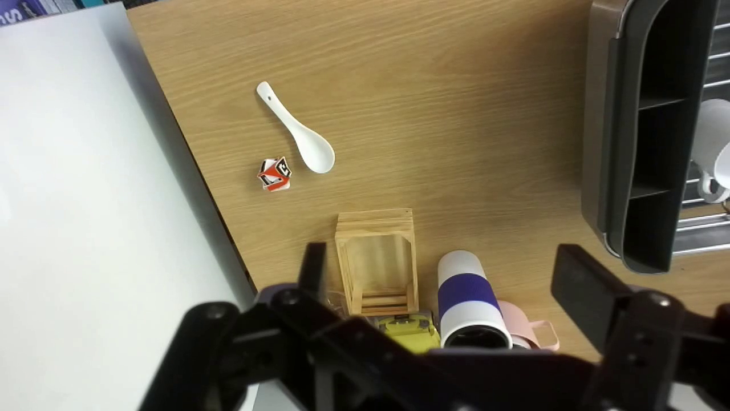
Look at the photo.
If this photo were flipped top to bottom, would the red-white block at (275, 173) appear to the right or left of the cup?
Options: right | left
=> left
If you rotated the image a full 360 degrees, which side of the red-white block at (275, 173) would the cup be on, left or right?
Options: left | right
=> right
